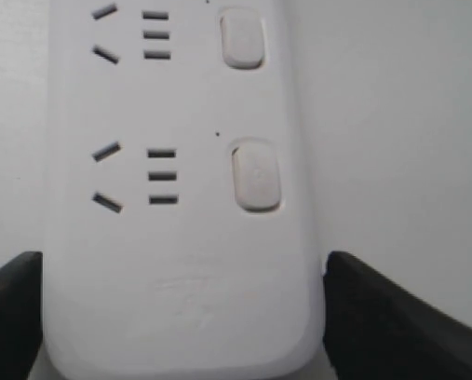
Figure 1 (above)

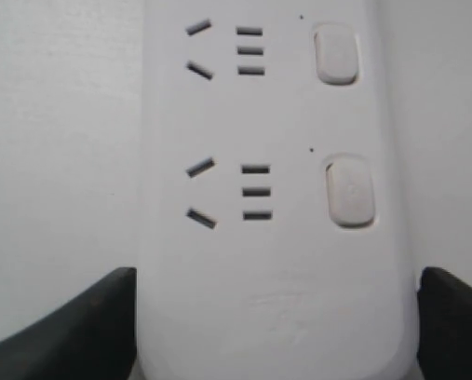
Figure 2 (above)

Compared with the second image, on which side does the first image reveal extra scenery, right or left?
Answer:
Right.
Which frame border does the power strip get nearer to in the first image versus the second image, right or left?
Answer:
Left.
